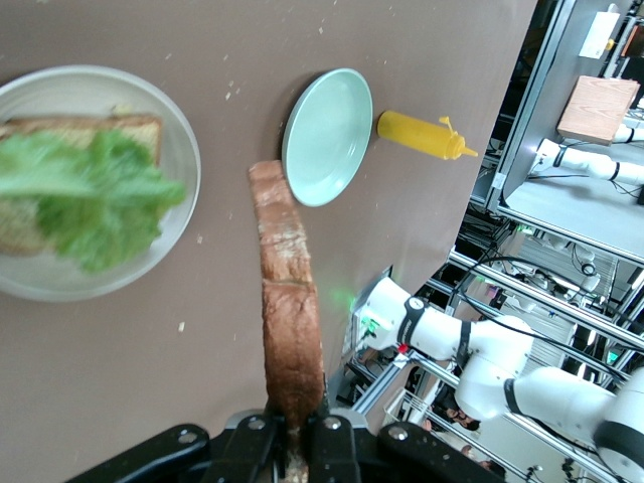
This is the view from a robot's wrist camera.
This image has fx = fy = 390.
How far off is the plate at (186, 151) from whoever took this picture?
roughly 380 mm

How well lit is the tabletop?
The tabletop is evenly lit and easy to see.

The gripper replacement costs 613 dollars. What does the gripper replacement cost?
613 dollars

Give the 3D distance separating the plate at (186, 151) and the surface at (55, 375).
roughly 263 mm

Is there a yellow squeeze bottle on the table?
Yes, there is.

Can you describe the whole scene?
A black gripper holds a long reddish-brown strip that looks like bacon over a brownish table. On the table are a plate with bread and lettuce, a light green dish and a yellow squeeze bottle. White robot arms and metal framing fill the right side.

